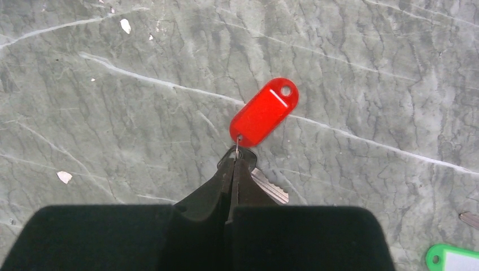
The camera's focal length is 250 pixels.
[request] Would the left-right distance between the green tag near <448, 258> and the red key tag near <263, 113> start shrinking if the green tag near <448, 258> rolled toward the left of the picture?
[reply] yes
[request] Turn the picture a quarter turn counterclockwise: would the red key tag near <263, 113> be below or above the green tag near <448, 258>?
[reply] below
